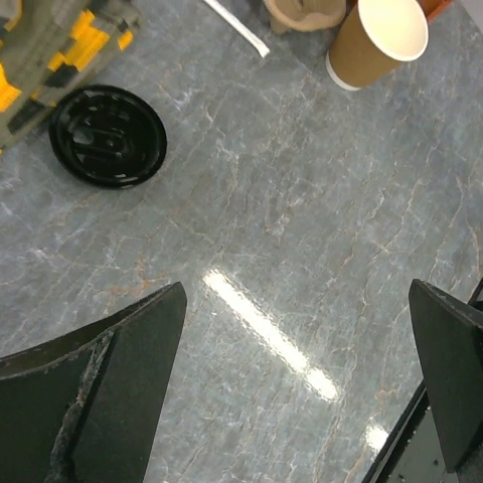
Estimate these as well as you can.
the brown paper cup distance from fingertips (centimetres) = 34.5
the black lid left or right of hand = left
